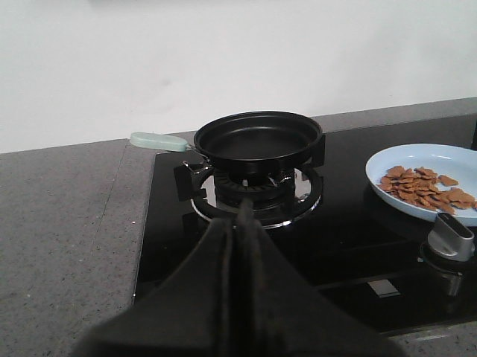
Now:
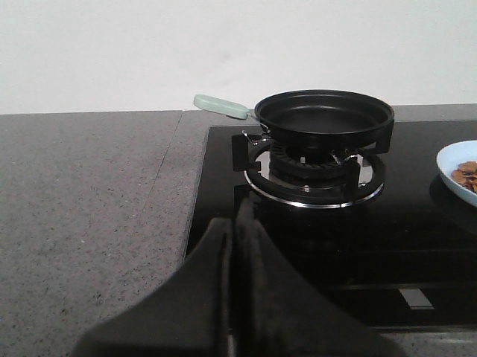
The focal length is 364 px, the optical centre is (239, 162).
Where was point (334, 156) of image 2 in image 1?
[271, 179]
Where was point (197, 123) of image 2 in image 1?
[143, 151]
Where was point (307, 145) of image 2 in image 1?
[246, 171]
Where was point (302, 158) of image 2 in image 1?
[245, 180]
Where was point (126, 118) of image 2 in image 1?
[69, 153]
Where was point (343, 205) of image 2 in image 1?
[284, 224]
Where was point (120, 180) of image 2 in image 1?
[65, 223]
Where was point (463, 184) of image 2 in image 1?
[390, 190]
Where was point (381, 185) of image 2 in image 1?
[319, 197]
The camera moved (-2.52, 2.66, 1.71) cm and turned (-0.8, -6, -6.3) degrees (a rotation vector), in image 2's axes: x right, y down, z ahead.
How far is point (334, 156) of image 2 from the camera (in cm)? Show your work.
Match in image 1: (271, 179)
Lens distortion: small
Without the rotation = (271, 179) rotated by (0.8, 6, 6.3) degrees = (308, 180)
Shift in x = 308 − 334 = -26 px
Pixels from centre = 308 − 239 = 69 px
Depth = (focal length × move right − pixels from centre × move ahead) / shift = (364 × (-2.52) − 69 × 1.71) / (-26) = (-917.28 − 117.99) / (-26) = -1035.27 / (-26) = 39.8 cm
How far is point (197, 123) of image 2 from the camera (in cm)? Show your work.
Match in image 1: (143, 151)
Lens distortion: small
Without the rotation = (143, 151) rotated by (0.8, 6, 6.3) degrees = (185, 138)
Shift in y = 138 − 123 = 15 px
Pixels from centre = 138 − 162 = -24 px
Depth = (focal length × move down − pixels from centre × move ahead) / shift = (364 × 2.66 − (-24) × 1.71) / 15 = (968.24 − (-41.04)) / 15 = 1009.28 / 15 = 67.3 cm
